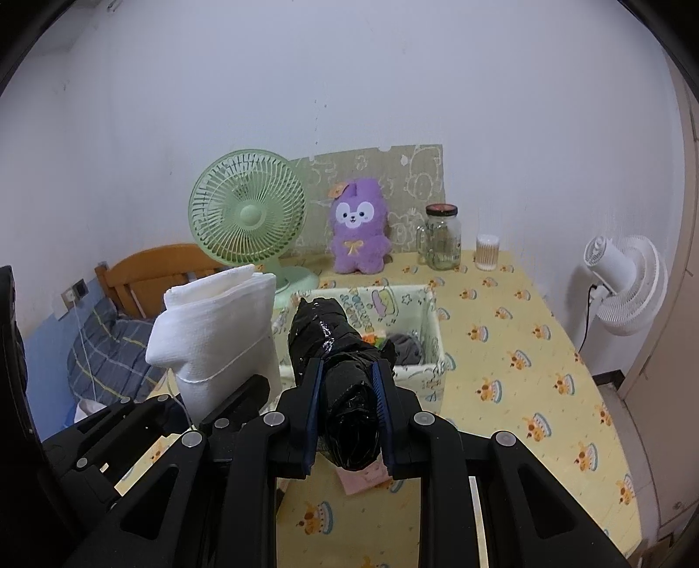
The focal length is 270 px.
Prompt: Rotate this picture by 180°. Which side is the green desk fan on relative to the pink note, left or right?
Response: right

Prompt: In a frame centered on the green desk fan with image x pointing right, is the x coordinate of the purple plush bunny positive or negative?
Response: positive

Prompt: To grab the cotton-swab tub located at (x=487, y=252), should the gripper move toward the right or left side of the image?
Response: right

